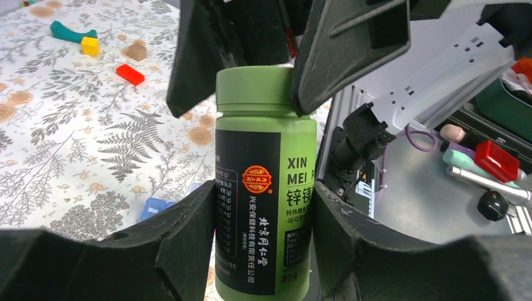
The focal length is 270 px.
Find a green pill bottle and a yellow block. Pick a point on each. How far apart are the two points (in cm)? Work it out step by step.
Green pill bottle: pixel (265, 137), depth: about 11.1 cm
Yellow block: pixel (89, 42), depth: about 53.9 cm
Difference across the image: about 42.0 cm
Depth difference = 53.9 - 11.1 = 42.8 cm
Straight-line distance = sqrt(difference across the image^2 + depth difference^2) = sqrt(42.0^2 + 42.8^2) = 60.0 cm
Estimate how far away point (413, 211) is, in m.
0.59
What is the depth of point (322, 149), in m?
0.61
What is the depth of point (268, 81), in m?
0.11
